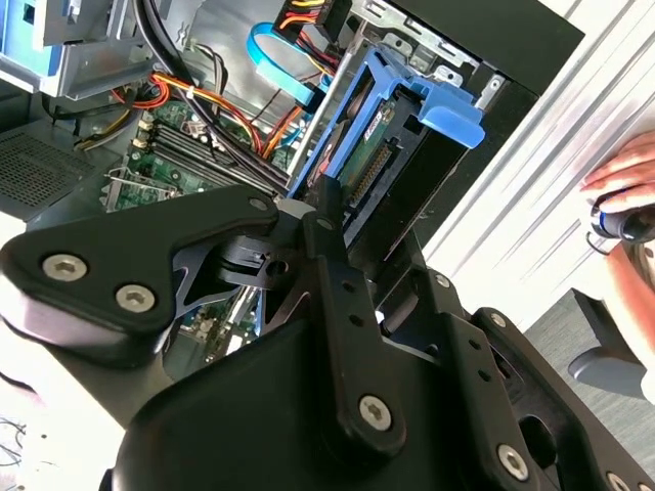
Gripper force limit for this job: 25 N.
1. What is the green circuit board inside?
An open computer case
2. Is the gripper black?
Yes, the gripper is black.
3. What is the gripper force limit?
25 N
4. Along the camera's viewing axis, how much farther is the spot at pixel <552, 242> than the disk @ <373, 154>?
32.9 cm
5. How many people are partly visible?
One
